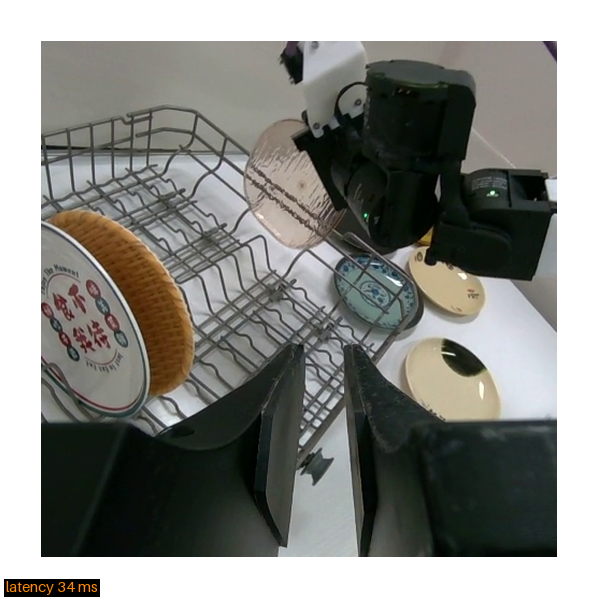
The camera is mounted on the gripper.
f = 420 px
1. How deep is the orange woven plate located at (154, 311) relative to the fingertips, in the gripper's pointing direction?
4.6 inches
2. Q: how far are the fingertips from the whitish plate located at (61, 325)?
12.4 inches
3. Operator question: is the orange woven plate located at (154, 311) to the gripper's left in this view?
yes
